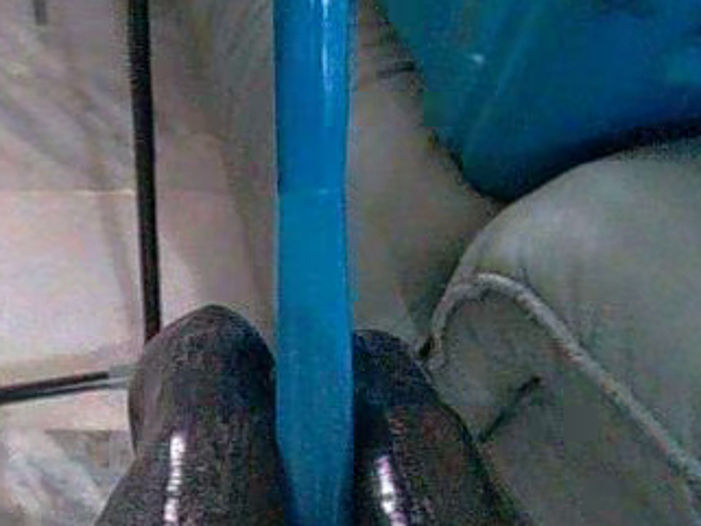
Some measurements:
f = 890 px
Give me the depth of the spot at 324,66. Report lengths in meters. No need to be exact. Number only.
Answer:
0.08
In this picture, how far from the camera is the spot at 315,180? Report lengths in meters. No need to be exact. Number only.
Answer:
0.08
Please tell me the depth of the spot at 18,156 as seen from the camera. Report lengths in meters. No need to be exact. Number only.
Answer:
0.98
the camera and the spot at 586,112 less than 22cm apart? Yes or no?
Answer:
No
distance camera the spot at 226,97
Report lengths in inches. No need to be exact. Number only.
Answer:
26
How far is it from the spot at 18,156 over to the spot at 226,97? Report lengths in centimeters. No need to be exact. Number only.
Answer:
43
